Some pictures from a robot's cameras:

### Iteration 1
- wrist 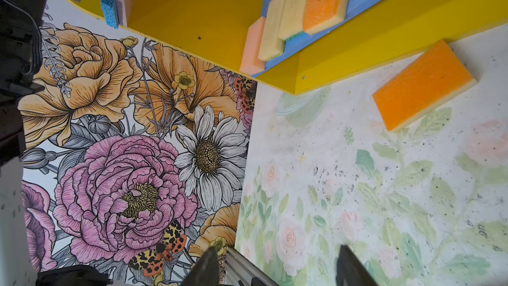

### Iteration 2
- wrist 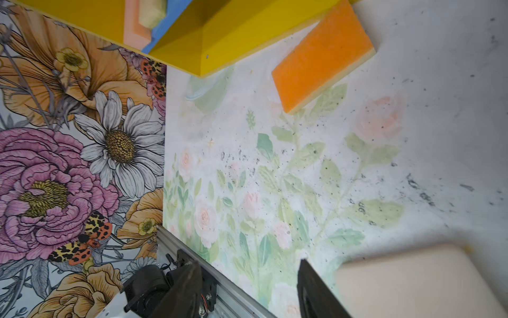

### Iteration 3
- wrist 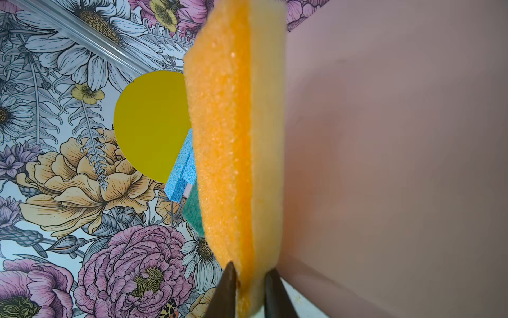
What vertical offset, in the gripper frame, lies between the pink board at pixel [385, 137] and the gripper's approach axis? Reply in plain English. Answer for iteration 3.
Approximately 2.5 inches up.

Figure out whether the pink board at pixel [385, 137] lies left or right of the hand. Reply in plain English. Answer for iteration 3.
right

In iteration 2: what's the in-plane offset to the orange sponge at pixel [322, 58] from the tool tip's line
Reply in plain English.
Move 3.6 inches to the right and 4.0 inches up.

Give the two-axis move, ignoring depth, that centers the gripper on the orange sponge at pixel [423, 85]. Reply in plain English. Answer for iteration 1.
8.1 inches to the right and 0.1 inches up, roughly.

